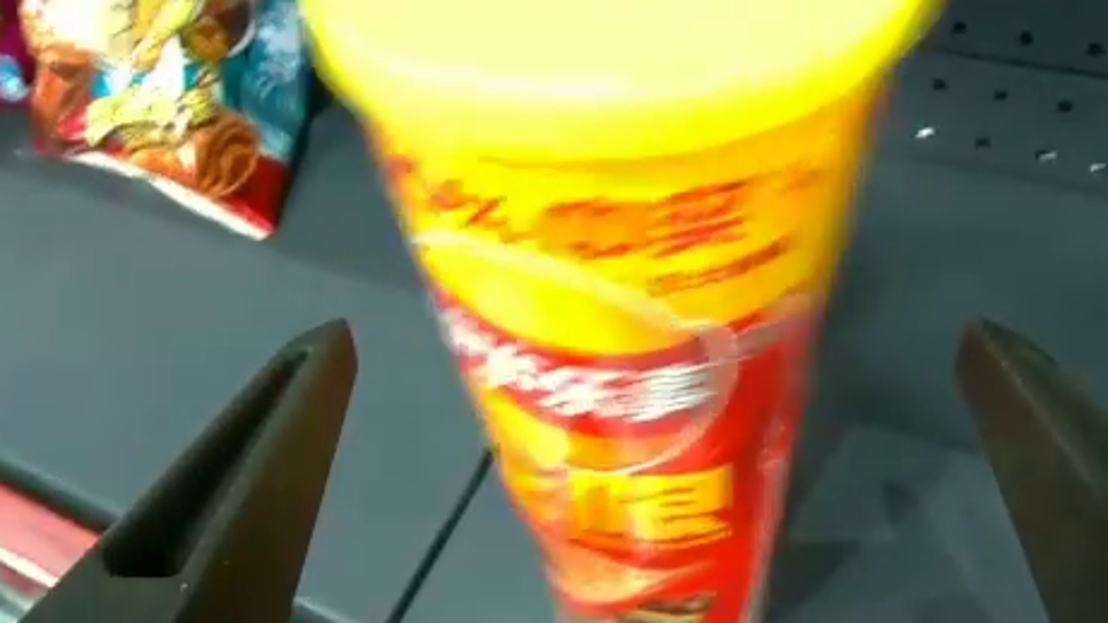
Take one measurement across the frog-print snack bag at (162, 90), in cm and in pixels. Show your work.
Physical span ≈ 12.7 cm
Edge pixels: (34, 90), (306, 90)
Span in pixels = 306 - 34 = 272 px
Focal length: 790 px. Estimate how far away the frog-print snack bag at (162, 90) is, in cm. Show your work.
Depth = focal length × physical span / span in pixels = 790 × 12.7 / 272 = 36.9 cm
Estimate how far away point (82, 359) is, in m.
0.340
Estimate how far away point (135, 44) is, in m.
0.355
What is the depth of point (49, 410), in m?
0.325
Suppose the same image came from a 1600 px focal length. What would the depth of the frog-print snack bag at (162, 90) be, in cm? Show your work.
Depth = focal length × physical span / span in pixels = 1600 × 12.7 / 272 = 74.7 cm
